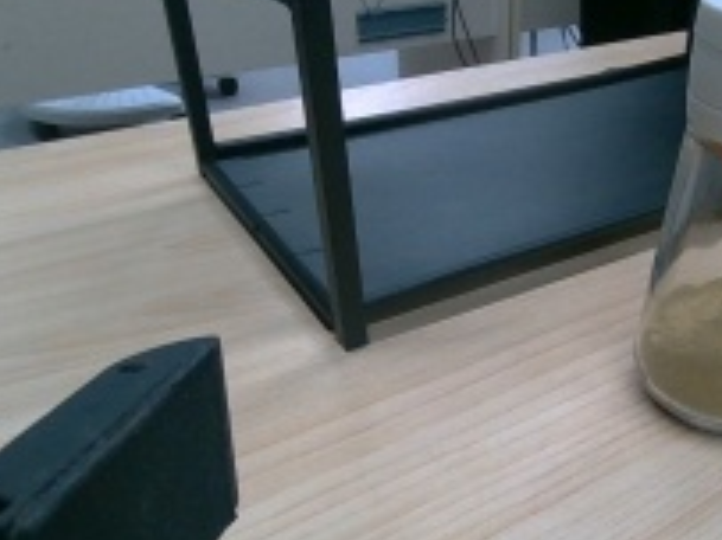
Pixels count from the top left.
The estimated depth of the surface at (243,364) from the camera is 13.3 inches.
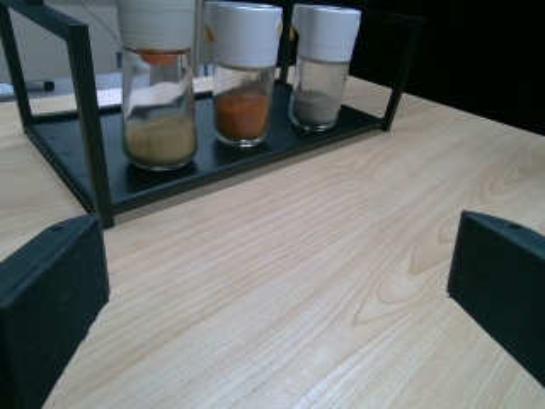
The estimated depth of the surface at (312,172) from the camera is 16.7 inches.
